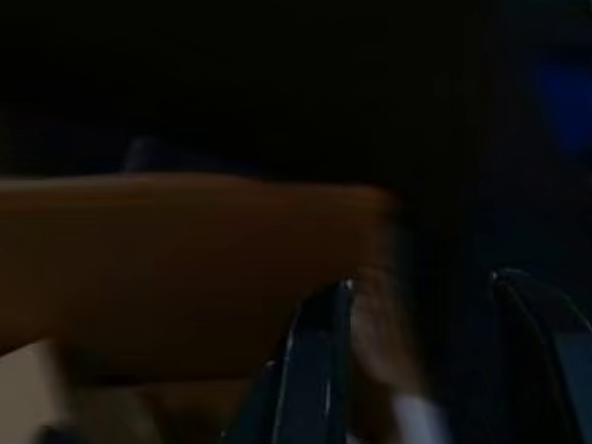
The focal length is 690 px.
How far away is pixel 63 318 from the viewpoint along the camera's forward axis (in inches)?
14.23

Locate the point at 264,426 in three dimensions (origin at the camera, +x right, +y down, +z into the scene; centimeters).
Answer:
(-0.3, 2.2, 7.8)

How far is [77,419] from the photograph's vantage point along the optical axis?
378 mm

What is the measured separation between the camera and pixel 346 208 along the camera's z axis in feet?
1.043

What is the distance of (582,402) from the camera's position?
7.3 cm

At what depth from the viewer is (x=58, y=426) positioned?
346 millimetres

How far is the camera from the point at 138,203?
300mm

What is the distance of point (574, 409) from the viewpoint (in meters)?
0.073

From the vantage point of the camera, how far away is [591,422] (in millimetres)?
71

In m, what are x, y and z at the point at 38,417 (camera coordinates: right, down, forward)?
(-0.121, 0.092, 0.346)

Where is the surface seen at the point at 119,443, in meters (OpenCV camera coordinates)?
(-0.094, 0.120, 0.392)

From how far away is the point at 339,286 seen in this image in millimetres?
105
